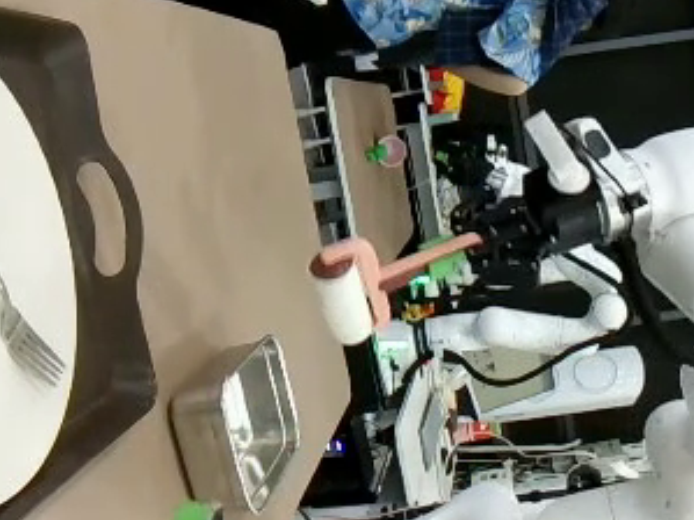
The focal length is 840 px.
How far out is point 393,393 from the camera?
236.0 cm

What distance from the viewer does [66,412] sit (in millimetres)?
533

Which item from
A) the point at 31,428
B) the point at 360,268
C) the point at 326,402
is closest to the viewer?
the point at 31,428

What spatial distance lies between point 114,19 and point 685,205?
575 mm

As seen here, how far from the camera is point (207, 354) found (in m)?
0.801

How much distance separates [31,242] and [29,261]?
1.2 centimetres

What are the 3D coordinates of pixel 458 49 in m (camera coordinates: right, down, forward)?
(0.265, -0.515, 2.010)

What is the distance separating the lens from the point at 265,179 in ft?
3.516

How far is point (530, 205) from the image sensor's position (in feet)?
2.624

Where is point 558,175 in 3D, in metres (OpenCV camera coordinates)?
(0.195, -0.080, 0.766)

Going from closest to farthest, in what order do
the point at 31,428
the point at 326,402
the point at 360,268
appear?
the point at 31,428, the point at 360,268, the point at 326,402

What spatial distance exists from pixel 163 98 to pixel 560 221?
0.395 m

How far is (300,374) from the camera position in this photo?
1081 millimetres

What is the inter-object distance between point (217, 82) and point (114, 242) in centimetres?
35.0

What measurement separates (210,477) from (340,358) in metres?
0.637

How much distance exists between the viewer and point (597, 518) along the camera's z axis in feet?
3.422

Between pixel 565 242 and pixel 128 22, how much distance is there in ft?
1.503

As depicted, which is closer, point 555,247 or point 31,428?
point 31,428

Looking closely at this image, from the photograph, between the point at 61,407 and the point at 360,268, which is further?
the point at 360,268

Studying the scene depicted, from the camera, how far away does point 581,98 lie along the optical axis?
468.9cm

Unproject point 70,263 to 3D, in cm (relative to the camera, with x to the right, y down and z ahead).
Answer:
(-18.3, 0.2, 54.0)

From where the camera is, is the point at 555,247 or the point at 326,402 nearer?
the point at 555,247

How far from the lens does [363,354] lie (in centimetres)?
220.2
